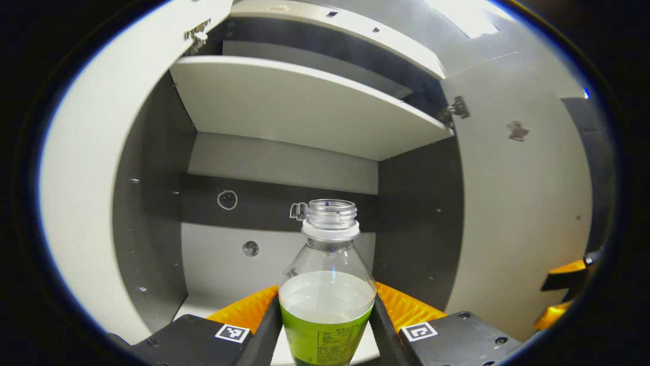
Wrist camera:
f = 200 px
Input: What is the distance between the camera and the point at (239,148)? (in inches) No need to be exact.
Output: The point at (239,148) is at a depth of 16 in.
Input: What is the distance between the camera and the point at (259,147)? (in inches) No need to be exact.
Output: The point at (259,147) is at a depth of 17 in.
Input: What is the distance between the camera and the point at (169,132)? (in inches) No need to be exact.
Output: The point at (169,132) is at a depth of 9 in.
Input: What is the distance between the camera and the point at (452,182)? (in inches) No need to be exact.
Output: The point at (452,182) is at a depth of 13 in.
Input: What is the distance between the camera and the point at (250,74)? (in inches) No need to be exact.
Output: The point at (250,74) is at a depth of 8 in.
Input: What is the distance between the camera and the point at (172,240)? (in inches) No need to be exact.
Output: The point at (172,240) is at a depth of 10 in.
